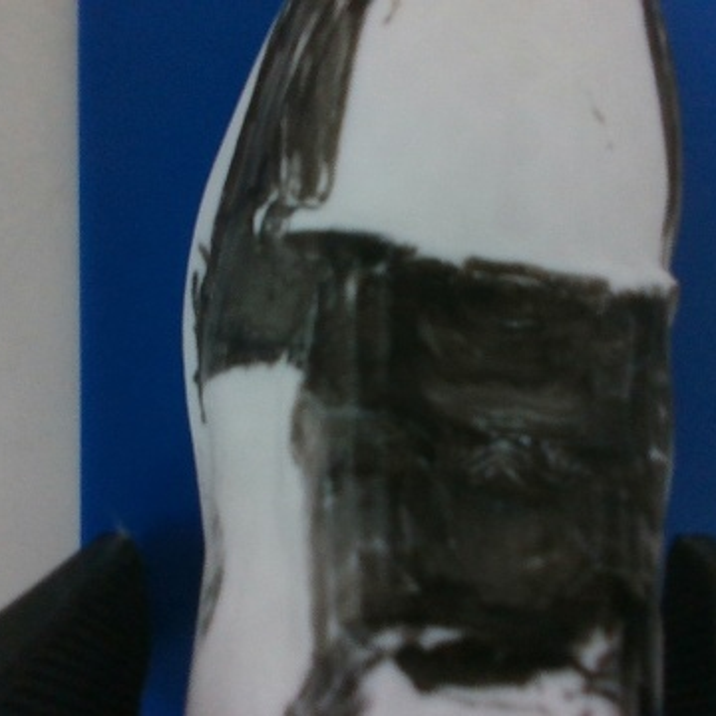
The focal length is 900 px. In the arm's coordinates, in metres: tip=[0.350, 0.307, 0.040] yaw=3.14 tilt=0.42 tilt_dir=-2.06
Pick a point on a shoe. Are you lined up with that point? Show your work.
Shoe: pixel (458, 299)
Where the gripper would land: (408, 595)
Offset right in the picture ≈ -0.004 m
Offset up in the picture ≈ 0.037 m
Picture right, in the arm's axes = (cos(yaw), sin(yaw)) = (cos(3.14), sin(3.14)) = (-1.000, 0.002)
Picture up, in the arm's axes = (-sin(yaw), cos(yaw)) = (-0.002, -1.000)
Move = offset right · picture right + offset up · picture up = -0.004 · (-1.000, 0.002) + 0.037 · (-0.002, -1.000) = (0.004, -0.037) m
New position = tip + move = (0.350, 0.307) + (0.004, -0.037) = (0.354, 0.270) m
Length of the move = √(0.004² + (-0.037)²) = 0.037 m
Lined up (within 0.02 m)? 0.037 ≥ 0.02, so no
